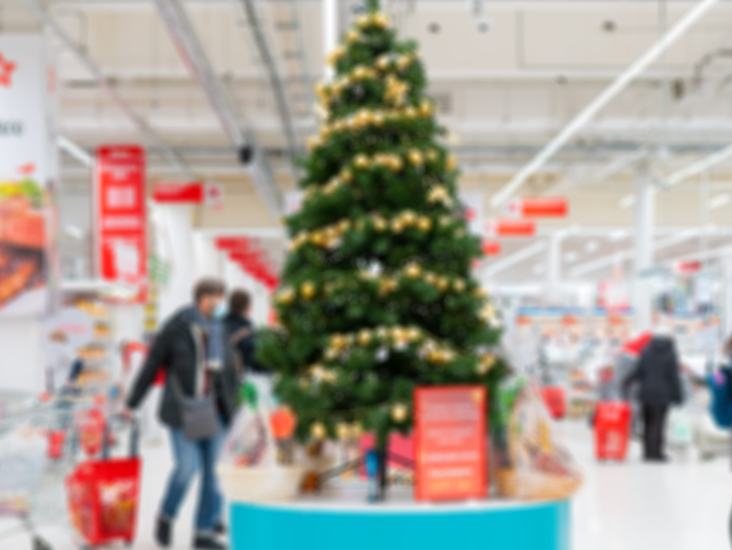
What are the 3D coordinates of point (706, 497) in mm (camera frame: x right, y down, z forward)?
(2779, 1807, 8147)

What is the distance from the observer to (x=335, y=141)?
3570 millimetres

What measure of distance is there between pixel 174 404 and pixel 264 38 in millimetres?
5564

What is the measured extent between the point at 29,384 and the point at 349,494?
264 inches

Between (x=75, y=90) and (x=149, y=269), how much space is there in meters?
3.02

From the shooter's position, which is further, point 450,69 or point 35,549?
point 450,69

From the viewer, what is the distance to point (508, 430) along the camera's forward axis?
10.8 ft

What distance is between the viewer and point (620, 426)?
35.0 ft

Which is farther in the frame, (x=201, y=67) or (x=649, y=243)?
(x=649, y=243)

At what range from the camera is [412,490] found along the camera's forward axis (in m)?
3.51

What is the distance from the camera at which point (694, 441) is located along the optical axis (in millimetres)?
11132

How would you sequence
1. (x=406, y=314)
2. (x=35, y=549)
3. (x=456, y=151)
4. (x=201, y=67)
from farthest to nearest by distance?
(x=456, y=151) > (x=201, y=67) > (x=35, y=549) > (x=406, y=314)

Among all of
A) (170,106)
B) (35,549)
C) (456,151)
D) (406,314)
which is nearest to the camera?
(406,314)

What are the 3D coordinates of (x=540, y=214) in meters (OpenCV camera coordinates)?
(2.85, -0.99, 16.47)

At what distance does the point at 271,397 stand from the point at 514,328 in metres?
1.05

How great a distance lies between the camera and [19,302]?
905 cm

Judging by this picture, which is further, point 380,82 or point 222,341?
point 222,341

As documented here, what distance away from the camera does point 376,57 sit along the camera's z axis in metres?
3.66

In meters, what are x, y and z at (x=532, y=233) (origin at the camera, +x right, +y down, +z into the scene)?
(3.13, -0.77, 18.90)

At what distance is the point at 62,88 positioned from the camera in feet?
48.1

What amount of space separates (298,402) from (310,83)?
32.8 ft

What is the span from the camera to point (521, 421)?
10.7ft

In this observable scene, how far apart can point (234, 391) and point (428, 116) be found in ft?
9.70
